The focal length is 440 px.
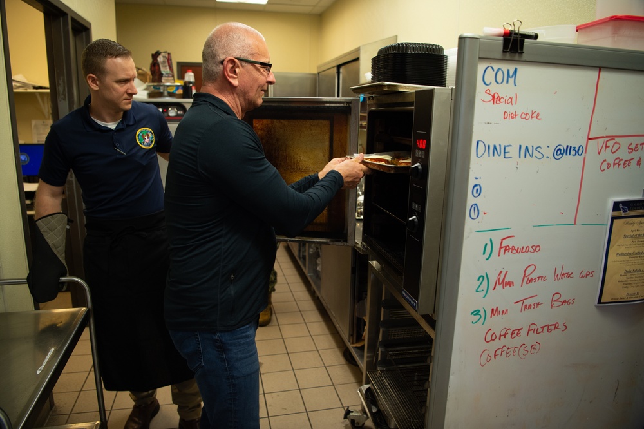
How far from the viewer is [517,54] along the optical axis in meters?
1.18

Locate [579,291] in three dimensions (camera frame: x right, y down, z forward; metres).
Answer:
(0.81, 0.24, 1.40)

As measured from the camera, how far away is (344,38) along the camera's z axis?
4.94 meters

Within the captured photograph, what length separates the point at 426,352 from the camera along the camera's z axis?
7.00 feet

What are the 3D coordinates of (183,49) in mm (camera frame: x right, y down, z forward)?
(-1821, -2167, 5820)

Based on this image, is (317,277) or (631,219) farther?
(317,277)

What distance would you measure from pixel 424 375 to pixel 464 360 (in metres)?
0.77

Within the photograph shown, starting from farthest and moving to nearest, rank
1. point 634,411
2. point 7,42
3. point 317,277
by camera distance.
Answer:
point 317,277 > point 7,42 > point 634,411

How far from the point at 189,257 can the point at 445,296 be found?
0.78 meters

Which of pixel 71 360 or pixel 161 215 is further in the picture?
pixel 71 360

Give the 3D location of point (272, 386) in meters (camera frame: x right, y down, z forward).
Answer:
(-0.29, 0.98, 2.53)

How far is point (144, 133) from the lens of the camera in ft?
6.48

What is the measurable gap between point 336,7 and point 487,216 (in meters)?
4.68

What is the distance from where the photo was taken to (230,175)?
121 centimetres

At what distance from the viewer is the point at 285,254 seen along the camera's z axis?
200 inches

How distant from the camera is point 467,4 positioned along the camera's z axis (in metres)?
2.46

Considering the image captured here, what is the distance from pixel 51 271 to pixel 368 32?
3466mm

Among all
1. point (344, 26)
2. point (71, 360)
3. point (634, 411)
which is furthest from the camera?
point (344, 26)

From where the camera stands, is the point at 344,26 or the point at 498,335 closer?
the point at 498,335

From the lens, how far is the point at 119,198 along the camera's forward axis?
189cm

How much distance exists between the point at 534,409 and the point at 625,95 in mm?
1025

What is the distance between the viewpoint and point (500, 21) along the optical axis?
86.5 inches

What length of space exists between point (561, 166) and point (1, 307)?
2228 mm
